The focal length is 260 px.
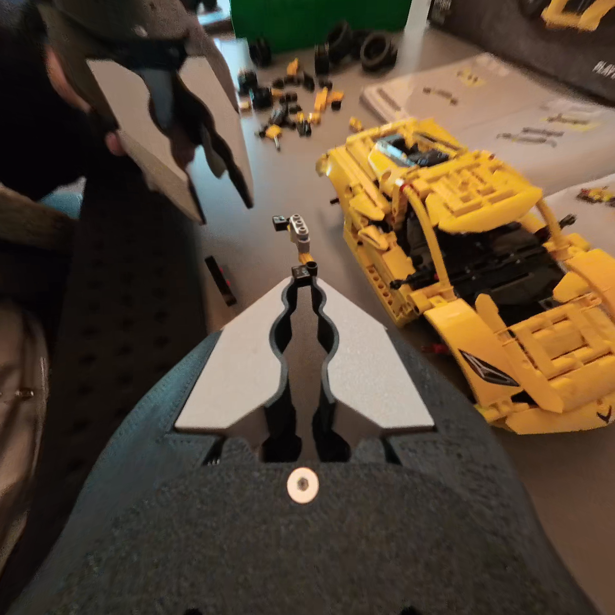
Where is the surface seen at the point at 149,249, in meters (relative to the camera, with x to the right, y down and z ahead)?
(-0.139, -0.051, 0.226)

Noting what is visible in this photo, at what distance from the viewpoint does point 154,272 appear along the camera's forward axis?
0.701 ft

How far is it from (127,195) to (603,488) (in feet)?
1.378

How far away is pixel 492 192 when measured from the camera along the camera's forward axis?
0.530ft

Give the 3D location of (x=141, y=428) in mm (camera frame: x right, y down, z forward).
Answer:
(-41, 30, 64)

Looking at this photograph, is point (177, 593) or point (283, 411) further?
point (283, 411)

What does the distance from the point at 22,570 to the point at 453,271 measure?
27.9 cm

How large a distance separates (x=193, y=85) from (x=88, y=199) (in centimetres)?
17.2

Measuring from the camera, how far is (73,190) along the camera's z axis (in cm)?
32.6

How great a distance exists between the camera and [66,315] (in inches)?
7.61

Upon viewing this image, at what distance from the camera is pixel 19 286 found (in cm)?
25.2

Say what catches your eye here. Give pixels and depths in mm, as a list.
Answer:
- partly built yellow Lego car (466, 266): 167 mm
- green box (316, 20): 405 mm

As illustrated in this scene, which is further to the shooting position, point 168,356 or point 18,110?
point 18,110

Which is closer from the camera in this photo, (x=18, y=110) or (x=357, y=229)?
(x=357, y=229)

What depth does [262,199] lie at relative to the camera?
27.6 centimetres

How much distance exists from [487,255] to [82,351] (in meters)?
0.282

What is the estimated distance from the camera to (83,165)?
0.280m

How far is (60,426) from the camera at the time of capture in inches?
6.13
